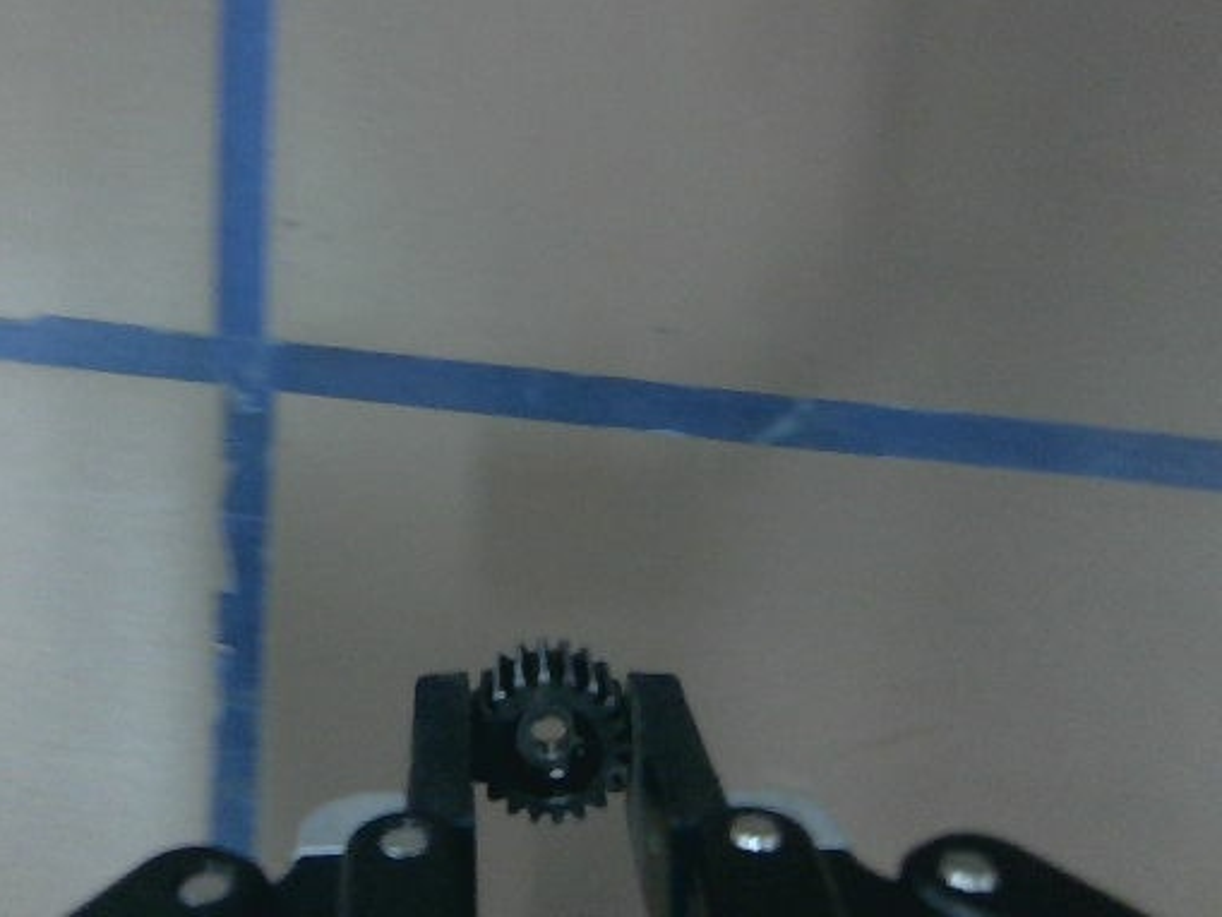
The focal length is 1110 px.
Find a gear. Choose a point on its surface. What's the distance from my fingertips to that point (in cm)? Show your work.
Where the fingertips would meet: at (546, 744), depth ≈ 16.0 cm
Gear: at (553, 723), depth ≈ 14.2 cm
Ahead = object depth - fingertip depth = 14.2 - 16.0 = -1.8 cm
Right of the fingertips ≈ -0.1 cm
Down from the fingertips ≈ -0.9 cm
Total distance = sqrt(ahead^2 + right^2 + down^2) = sqrt((-1.8)^2 + (-0.1)^2 + (-0.9)^2) = 2.0 cm
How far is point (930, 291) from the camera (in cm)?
20.0
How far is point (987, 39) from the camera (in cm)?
18.7
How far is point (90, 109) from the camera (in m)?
0.203
